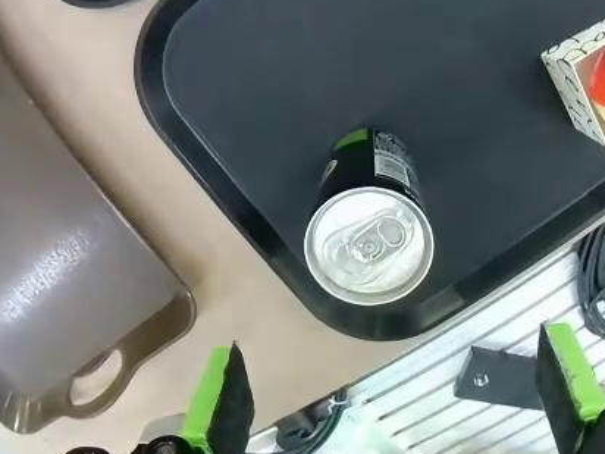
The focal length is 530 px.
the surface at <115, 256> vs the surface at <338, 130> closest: The surface at <338, 130>.
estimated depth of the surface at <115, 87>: 321 millimetres.
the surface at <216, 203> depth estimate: 329 millimetres.
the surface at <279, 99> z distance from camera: 310 millimetres.
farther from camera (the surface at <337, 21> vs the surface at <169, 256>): The surface at <169, 256>.
